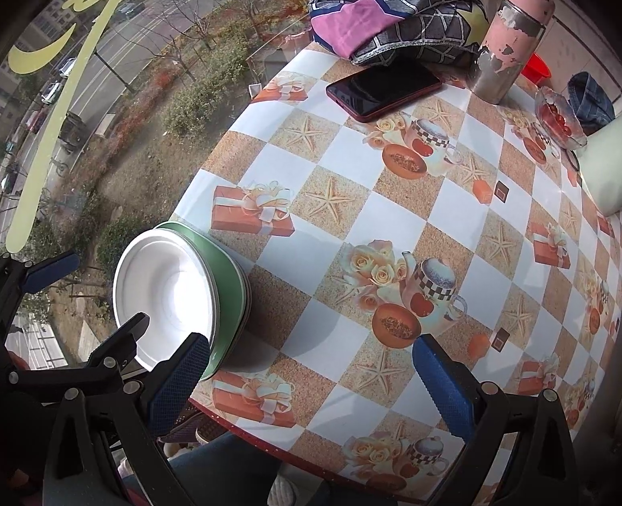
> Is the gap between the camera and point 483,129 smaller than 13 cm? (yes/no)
no
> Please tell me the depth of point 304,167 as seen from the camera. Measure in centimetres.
25.5 cm.
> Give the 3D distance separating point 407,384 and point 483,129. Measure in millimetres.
About 338 mm apart.
